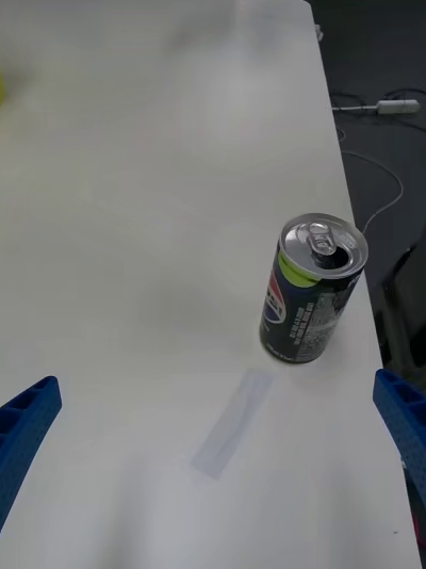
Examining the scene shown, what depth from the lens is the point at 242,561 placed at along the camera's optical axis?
0.232m

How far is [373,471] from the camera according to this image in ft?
0.857

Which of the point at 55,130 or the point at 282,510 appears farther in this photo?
the point at 55,130

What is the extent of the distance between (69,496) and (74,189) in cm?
28.4

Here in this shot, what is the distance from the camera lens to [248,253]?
1.226 feet

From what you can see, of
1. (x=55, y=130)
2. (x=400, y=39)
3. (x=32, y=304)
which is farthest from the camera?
(x=400, y=39)

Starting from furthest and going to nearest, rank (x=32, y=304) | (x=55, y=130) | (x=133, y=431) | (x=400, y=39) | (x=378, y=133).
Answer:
(x=400, y=39) > (x=378, y=133) > (x=55, y=130) > (x=32, y=304) > (x=133, y=431)

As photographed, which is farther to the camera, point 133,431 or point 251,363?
point 251,363

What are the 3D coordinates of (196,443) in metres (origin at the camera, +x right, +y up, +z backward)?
(-0.010, -0.101, -0.270)

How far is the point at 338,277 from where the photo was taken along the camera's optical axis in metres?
0.229

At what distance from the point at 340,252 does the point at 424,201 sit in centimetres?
167.7

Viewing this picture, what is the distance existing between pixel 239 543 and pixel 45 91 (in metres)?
0.554

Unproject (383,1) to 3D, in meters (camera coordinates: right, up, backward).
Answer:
(1.327, 2.197, -3.108)

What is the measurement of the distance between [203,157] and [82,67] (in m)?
0.274

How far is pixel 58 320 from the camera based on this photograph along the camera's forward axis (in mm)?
323

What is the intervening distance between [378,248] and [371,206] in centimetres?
23.3

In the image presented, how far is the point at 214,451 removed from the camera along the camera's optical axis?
0.267 metres

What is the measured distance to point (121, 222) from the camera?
393mm

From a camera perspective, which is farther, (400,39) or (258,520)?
(400,39)

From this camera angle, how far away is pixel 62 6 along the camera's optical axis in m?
0.731

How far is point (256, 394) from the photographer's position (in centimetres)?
29.1

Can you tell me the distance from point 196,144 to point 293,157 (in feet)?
0.368

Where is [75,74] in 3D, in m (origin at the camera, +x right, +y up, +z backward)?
(-0.193, 0.295, -0.575)
